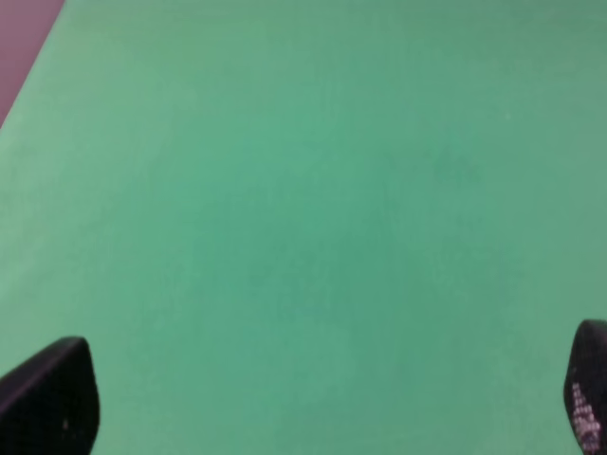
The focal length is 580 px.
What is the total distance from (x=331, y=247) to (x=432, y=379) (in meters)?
0.108

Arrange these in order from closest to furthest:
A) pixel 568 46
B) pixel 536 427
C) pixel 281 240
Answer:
pixel 536 427 < pixel 281 240 < pixel 568 46

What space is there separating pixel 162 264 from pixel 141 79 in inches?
7.00

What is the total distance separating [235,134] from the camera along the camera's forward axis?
451 millimetres

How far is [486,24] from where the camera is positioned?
521mm

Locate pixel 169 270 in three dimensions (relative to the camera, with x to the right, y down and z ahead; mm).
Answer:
(-89, 31, 387)

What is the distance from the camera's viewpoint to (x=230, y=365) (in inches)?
13.92

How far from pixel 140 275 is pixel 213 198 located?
7.6cm

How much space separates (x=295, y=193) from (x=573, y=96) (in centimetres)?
24.6

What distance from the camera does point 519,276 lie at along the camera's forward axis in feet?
1.275

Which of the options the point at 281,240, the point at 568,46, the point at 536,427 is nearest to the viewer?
the point at 536,427

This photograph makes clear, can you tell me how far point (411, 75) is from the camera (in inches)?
19.15

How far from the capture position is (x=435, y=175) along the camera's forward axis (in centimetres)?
43.2

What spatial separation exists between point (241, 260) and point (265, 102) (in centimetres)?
14.5

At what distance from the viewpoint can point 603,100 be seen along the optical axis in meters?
0.473

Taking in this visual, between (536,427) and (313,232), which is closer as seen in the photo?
(536,427)

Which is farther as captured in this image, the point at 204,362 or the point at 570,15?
the point at 570,15

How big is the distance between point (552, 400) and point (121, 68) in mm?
406

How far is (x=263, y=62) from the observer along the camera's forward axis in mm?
494

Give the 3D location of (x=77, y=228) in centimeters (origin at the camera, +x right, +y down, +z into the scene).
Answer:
(-15.6, 0.3, 40.4)

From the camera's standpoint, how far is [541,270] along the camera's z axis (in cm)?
39.1

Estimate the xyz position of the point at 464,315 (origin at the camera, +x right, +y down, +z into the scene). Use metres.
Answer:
(0.105, 0.059, 0.373)

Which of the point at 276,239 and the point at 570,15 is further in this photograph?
the point at 570,15
